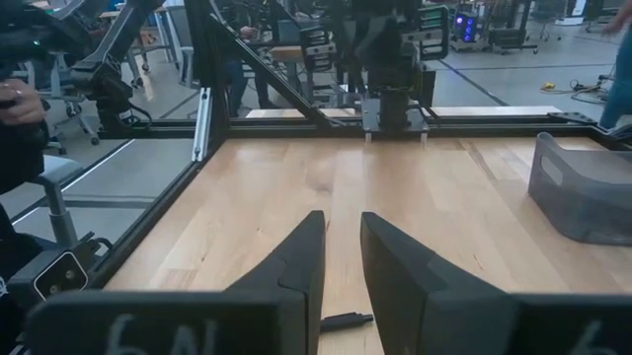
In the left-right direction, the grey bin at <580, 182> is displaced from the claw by 27.0 cm right.
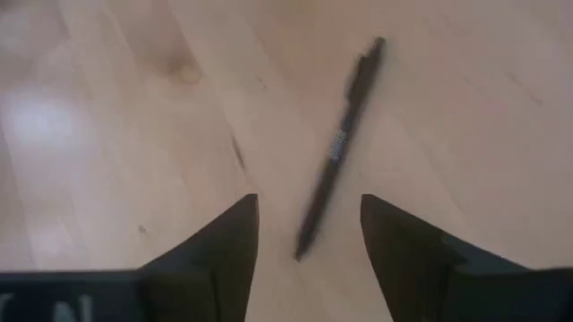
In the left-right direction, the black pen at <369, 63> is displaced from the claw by 4.2 cm right.
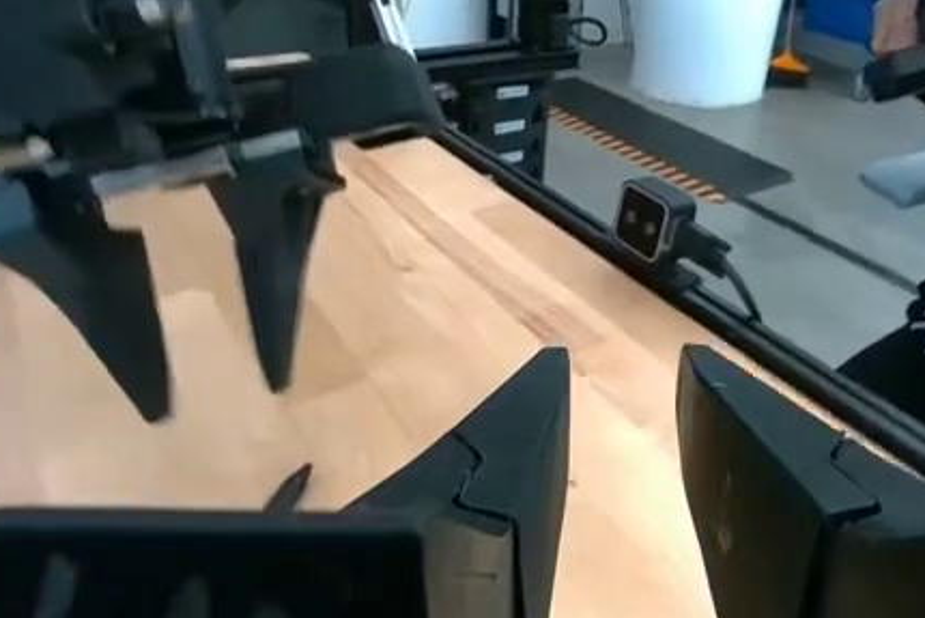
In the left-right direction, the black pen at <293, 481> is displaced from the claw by 12.6 cm left.
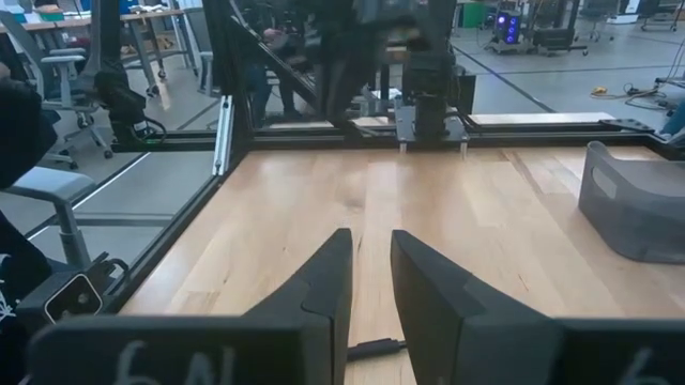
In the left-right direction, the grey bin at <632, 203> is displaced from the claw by 27.5 cm right.
